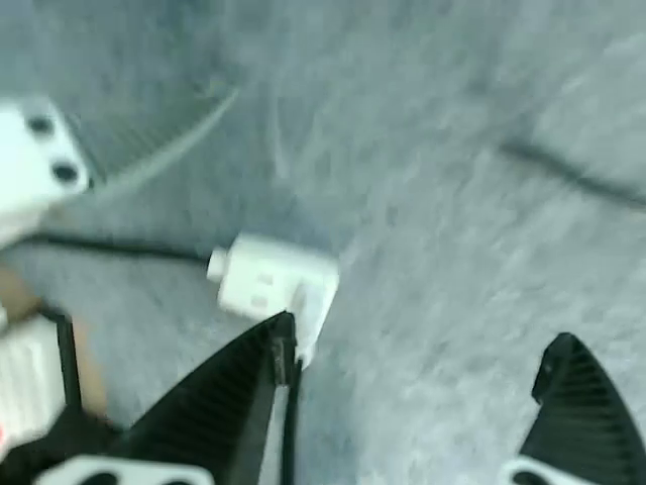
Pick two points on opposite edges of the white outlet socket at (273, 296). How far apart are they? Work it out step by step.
Real size ≈ 5.6 cm
Edge pixels: (207, 272), (326, 315)
Size in pixels = sqrt((326 - 207)^2 + (315 - 272)^2) = 127 px
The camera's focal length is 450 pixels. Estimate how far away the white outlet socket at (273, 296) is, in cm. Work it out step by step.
Depth = focal length * real size / size in pixels = 450 * 5.6 / 127 = 19.8 cm
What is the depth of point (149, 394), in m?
0.24
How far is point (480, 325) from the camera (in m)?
0.23
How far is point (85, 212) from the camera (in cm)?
19.9
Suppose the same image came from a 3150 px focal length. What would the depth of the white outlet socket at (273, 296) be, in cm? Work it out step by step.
Depth = focal length * real size / size in pixels = 3150 * 5.6 / 127 = 138.9 cm
